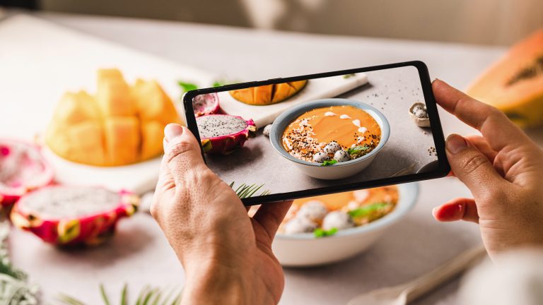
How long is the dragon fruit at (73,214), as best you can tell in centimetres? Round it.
11
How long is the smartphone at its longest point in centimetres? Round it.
17
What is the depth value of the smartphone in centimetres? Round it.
63
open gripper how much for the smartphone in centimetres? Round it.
9
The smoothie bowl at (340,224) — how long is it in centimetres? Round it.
13
